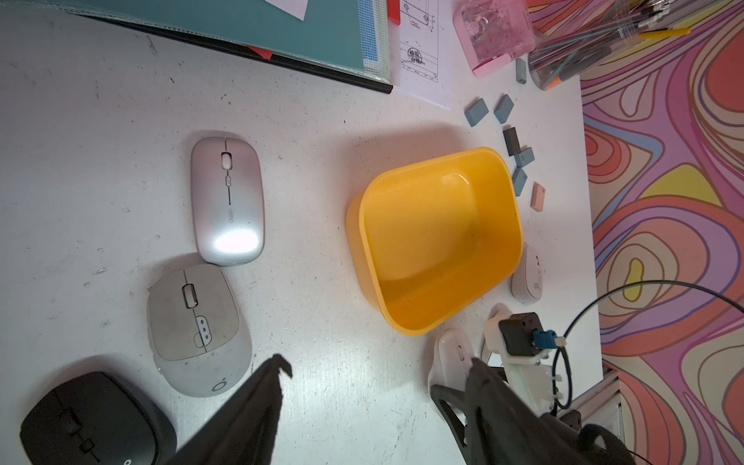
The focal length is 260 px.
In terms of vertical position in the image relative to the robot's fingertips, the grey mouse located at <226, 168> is further up.
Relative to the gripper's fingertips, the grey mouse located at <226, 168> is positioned 131 millimeters to the left, 28 millimeters up and 167 millimeters forward.
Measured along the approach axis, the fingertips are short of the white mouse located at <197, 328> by 87 millimeters.
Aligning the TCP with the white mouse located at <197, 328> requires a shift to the left.
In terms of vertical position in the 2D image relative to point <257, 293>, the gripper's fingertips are further down.
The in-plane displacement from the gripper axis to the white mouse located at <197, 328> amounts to 138 millimeters to the left and 70 millimeters down.
